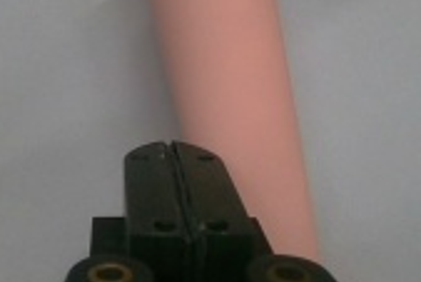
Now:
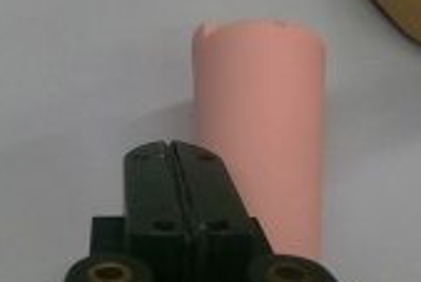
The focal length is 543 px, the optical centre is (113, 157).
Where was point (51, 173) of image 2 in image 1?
[8, 80]
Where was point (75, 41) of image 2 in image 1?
out of view
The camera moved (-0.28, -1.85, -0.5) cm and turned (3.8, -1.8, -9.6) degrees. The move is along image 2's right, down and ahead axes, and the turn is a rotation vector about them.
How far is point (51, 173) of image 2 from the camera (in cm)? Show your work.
In image 1: (8, 80)
Lens distortion: small
Without the rotation = (8, 80) rotated by (-3.8, 1.8, 9.6) degrees = (37, 102)
Parallax in y = 102 - 173 = -71 px
Pixels from centre = 102 - 157 = -55 px
Depth = (focal length * move down - pixels from centre * move ahead) / parallax = (543 * (-1.85) - (-55) * (-0.5)) / (-71) = (-1004.55 - 27.5) / (-71) = -1032.05 / (-71) = 14.5 cm
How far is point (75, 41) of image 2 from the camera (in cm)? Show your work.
In image 1: out of view, so can't triangulate
Depth by eye: about 16.0 cm
